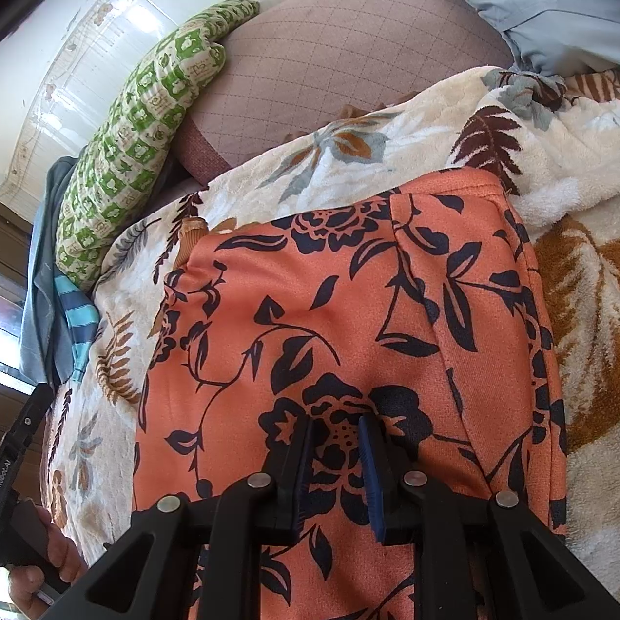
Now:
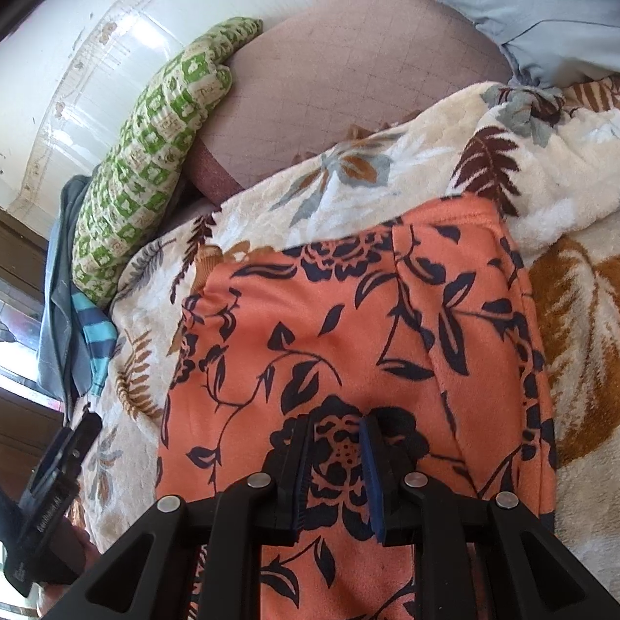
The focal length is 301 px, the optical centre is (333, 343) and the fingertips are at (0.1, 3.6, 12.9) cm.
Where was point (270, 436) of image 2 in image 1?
[259, 418]
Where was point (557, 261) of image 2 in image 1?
[560, 240]
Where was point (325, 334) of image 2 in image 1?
[318, 307]
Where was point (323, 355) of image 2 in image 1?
[317, 330]
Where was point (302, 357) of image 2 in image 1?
[294, 331]
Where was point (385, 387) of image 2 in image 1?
[386, 364]
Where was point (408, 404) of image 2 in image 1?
[410, 382]
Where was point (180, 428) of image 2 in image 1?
[158, 410]
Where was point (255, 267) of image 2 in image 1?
[242, 239]
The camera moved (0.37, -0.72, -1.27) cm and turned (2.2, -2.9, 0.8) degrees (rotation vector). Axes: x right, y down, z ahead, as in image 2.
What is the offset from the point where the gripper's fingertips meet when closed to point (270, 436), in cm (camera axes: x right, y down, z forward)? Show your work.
In image 1: (259, 418)
Lens distortion: small
With the camera's turn undone = (259, 418) rotated by (-2.2, 2.9, -0.8) degrees = (275, 430)
Parallax in y = 430 - 436 = -6 px, too small to triangulate
Depth by eye: about 14.3 cm
Right of the camera: about -3.2 cm
Down from the camera: about 4.7 cm
From the fingertips = (right, down, depth) - fingertips = (-3.2, 4.7, 14.3) - (0.1, 3.6, 12.9) = (-3.3, 1.1, 1.4) cm
Is that point where the fingertips would close? maybe
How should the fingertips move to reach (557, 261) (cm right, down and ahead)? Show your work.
In image 1: (560, 240)
Lens distortion: too large to triangulate
Depth by eye: about 14.1 cm
Right of the camera: about 13.7 cm
Down from the camera: about -5.0 cm
From the fingertips = (right, down, depth) - fingertips = (13.7, -5.0, 14.1) - (0.1, 3.6, 12.9) = (13.6, -8.6, 1.2) cm
Is that point where the fingertips would close? no
